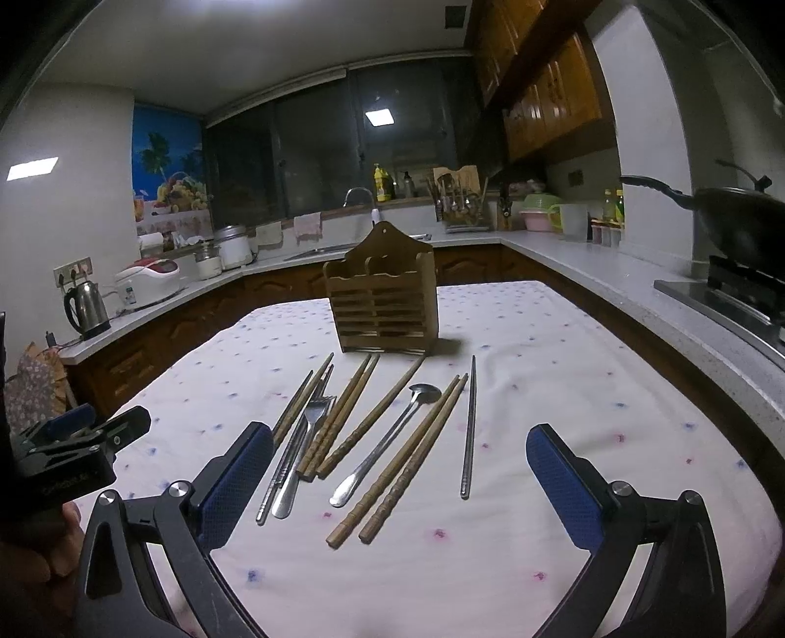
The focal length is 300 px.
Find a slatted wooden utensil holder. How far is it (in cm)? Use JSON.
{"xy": [382, 286], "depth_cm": 39.1}
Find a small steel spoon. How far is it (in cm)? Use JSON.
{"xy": [423, 393], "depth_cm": 31.9}
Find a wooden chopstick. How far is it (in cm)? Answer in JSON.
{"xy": [374, 523], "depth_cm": 17.8}
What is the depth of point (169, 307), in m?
0.99
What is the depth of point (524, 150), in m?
1.36
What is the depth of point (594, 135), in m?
0.80
